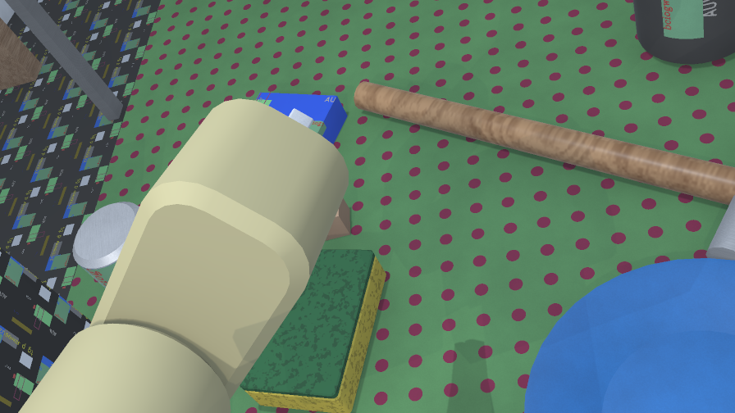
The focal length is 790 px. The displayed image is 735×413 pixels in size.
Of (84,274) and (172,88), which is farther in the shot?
(172,88)

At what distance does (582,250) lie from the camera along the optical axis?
537mm

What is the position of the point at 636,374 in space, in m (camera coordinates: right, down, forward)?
(0.160, 0.100, 0.469)

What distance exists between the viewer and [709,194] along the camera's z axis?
0.512m

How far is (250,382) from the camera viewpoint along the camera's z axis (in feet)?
1.726

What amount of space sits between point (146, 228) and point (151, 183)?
1.793 ft

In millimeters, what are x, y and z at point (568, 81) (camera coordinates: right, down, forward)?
(162, -101, 635)

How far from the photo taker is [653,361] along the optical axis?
0.470 m

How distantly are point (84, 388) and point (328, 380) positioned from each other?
30.4 cm

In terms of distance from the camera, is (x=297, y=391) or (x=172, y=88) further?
(x=172, y=88)

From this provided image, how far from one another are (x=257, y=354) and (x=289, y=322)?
1.018 ft

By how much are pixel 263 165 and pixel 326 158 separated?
0.079 feet

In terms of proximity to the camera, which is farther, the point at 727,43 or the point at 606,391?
the point at 727,43

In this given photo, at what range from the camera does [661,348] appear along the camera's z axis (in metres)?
0.473

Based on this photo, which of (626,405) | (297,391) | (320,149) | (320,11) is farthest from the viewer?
(320,11)

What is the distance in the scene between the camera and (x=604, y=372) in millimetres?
474

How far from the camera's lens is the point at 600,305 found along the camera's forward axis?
1.611 feet

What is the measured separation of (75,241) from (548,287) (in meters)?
0.315

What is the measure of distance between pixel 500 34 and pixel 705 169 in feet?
0.809

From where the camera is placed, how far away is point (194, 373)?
0.230m

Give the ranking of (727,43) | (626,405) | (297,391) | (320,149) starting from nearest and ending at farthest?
(320,149) → (626,405) → (297,391) → (727,43)

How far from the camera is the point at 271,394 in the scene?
1.720 feet

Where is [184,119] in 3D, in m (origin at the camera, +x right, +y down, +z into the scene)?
(-0.182, -0.087, 0.782)
